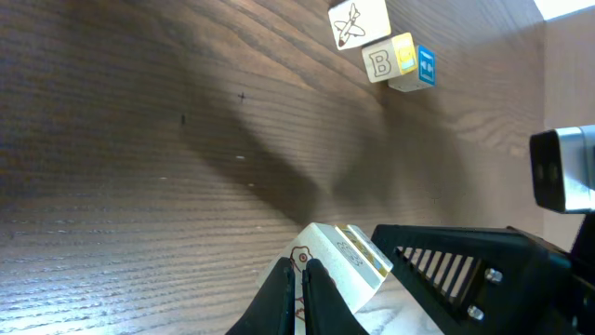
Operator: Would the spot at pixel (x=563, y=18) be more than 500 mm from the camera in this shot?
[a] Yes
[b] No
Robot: [a]
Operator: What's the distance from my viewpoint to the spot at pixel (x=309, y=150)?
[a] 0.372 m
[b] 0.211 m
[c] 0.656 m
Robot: [b]
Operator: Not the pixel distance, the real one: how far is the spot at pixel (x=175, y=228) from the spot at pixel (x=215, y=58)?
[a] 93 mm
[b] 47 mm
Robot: [a]
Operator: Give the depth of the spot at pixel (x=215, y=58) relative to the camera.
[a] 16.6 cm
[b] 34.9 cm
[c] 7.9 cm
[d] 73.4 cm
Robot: [a]
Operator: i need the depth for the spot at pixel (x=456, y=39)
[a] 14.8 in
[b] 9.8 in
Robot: [a]
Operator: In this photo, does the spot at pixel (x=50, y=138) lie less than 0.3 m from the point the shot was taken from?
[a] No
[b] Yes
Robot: [b]
